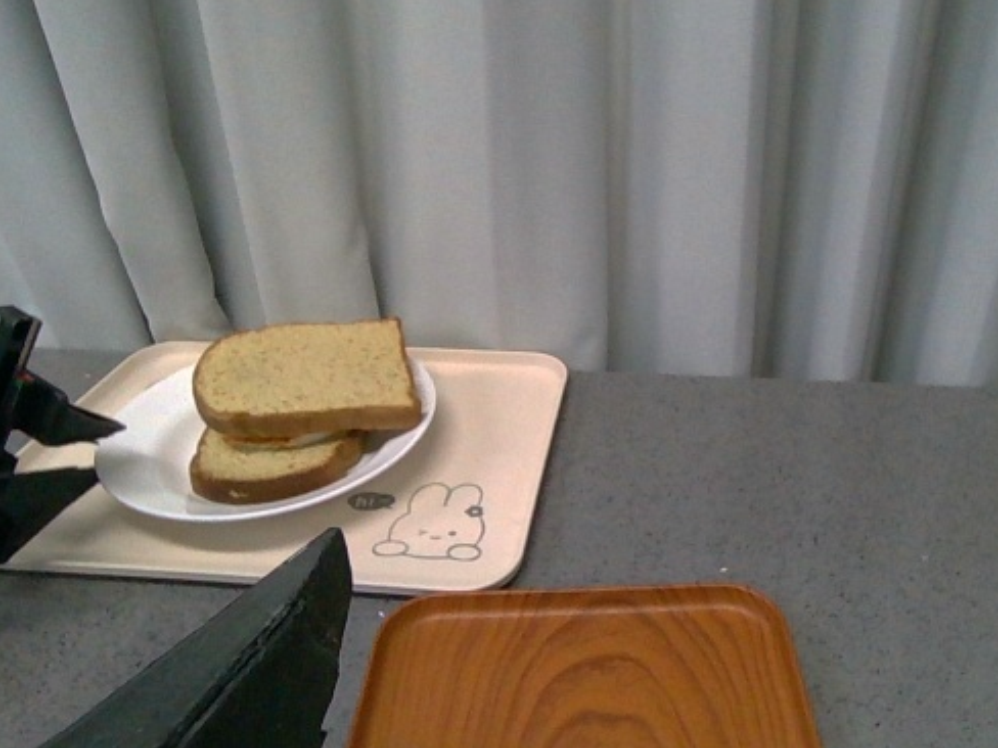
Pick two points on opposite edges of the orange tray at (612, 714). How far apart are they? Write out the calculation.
True size ≈ 22.1 cm
Edges: (356, 715), (810, 715)
Size in the image = 810 - 356 = 454 px
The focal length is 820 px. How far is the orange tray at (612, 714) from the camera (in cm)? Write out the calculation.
Depth = focal length × true size / size in the image = 820 × 22.1 / 454 = 39.9 cm
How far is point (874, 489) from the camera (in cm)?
55.1
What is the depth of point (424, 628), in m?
0.45
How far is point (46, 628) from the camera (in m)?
0.46
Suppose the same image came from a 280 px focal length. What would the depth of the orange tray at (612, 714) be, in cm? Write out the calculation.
Depth = focal length × true size / size in the image = 280 × 22.1 / 454 = 13.6 cm
